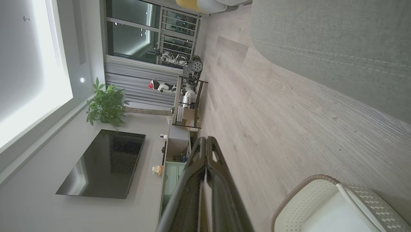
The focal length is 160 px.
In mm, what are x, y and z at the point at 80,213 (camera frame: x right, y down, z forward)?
(-1323, 1031, 1663)

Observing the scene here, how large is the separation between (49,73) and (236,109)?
3.245 meters

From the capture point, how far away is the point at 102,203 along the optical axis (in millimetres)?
1796

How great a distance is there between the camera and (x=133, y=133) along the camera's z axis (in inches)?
113.95

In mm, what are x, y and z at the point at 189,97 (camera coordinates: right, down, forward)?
(-321, -381, 3280)

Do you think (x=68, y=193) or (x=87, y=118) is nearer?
(x=68, y=193)

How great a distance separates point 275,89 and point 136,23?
388.7cm

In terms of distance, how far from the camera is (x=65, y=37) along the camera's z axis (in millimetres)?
2899

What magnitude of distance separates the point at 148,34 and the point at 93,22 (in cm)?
108.1

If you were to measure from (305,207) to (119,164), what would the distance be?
2305 mm

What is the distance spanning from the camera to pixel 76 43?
3163 millimetres

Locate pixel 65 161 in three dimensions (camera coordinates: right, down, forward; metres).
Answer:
(-1.920, 0.620, 2.165)

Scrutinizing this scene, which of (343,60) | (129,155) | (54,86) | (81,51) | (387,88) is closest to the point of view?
(387,88)

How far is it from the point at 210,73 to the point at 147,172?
1.706 m

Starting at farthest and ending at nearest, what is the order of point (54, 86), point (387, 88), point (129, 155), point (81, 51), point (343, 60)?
1. point (81, 51)
2. point (54, 86)
3. point (129, 155)
4. point (343, 60)
5. point (387, 88)

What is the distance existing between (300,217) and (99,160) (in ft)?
8.027

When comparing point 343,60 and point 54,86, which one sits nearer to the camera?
point 343,60

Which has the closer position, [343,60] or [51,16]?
[343,60]

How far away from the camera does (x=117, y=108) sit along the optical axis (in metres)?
2.986

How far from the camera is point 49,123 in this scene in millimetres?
2668

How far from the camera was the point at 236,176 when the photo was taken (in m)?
1.141

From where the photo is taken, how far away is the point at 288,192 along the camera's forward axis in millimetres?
655

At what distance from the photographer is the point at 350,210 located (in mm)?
378
